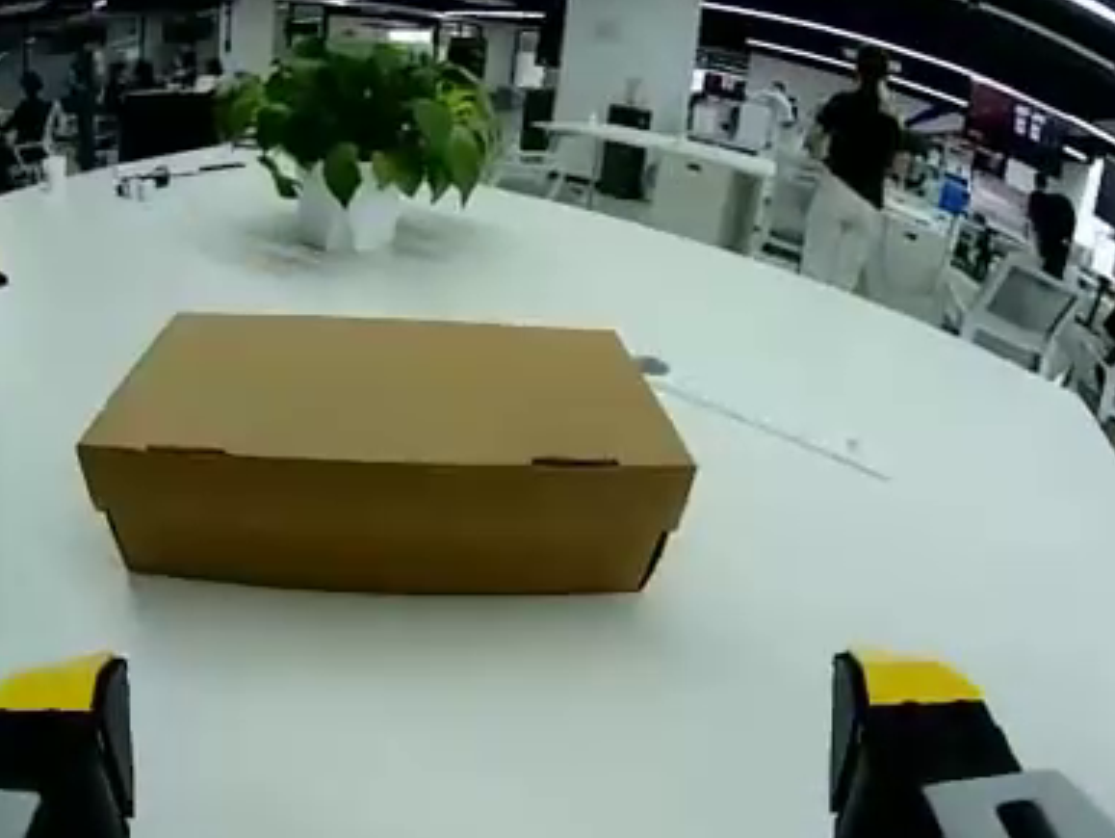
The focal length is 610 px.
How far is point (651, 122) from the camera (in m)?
4.996
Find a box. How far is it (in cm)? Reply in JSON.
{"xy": [319, 452], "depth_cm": 25.9}
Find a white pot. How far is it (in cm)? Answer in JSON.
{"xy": [365, 226], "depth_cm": 79.0}
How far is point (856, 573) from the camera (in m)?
0.337
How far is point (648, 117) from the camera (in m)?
4.846
